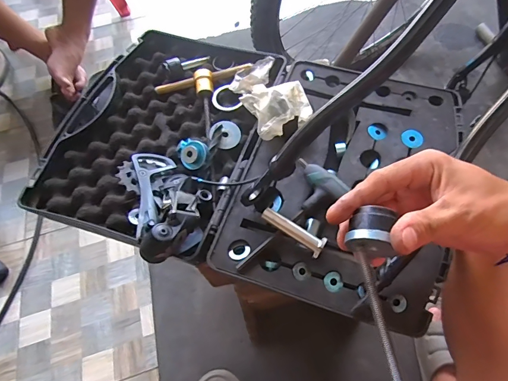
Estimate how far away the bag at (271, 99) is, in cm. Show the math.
Edges: (258, 60), (300, 127)
Physical span ≈ 11.0 cm
Apparent span = √((300 - 258)² + (127 - 60)²) = 79 px
Focal length ≈ 350 px
Depth = focal length · physical span / apparent span = 350 · 11.0 / 79 = 48.7 cm
